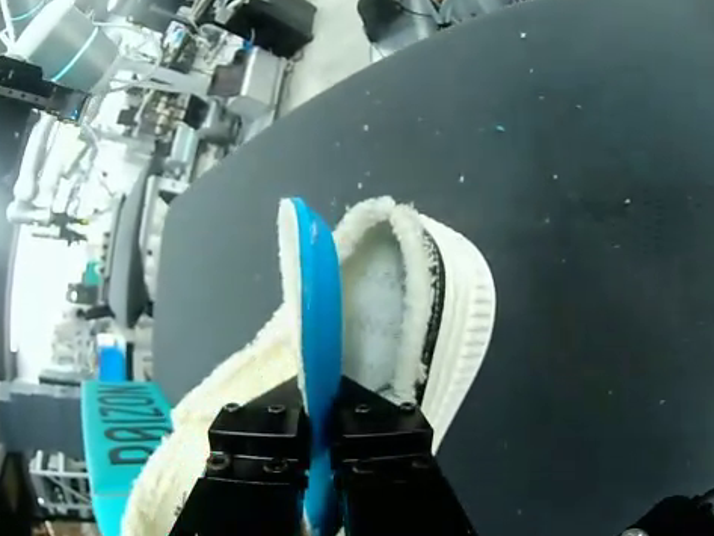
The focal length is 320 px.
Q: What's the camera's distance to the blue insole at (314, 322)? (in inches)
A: 3.6
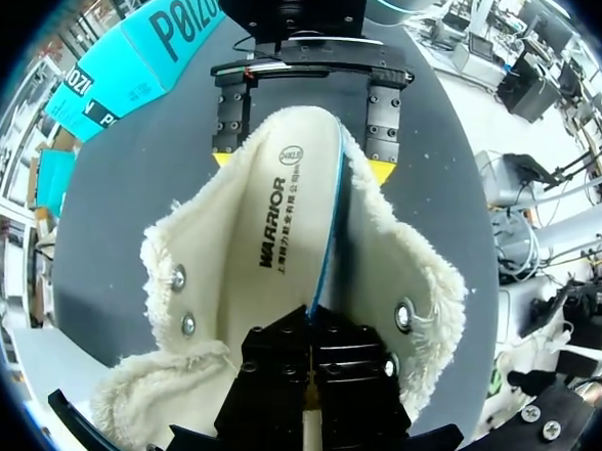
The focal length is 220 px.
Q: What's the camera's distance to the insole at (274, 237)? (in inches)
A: 4.6
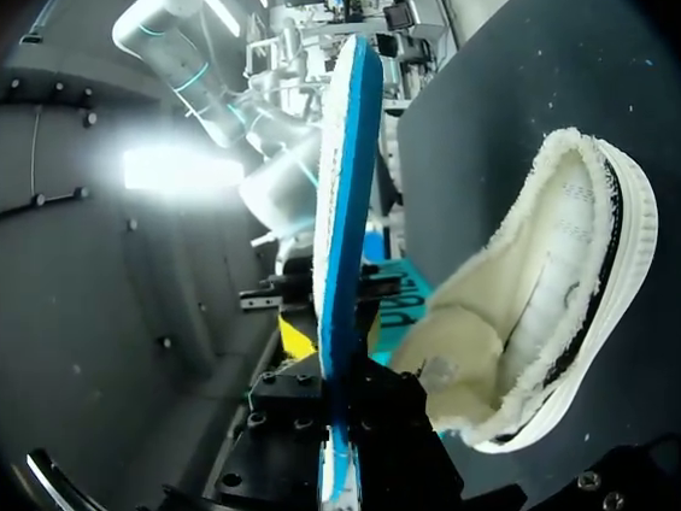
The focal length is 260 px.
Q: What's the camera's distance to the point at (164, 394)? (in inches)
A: 83.3
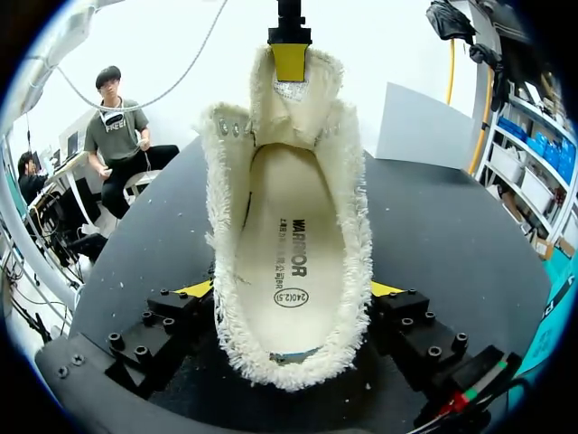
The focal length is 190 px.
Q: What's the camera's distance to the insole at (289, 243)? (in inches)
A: 4.7
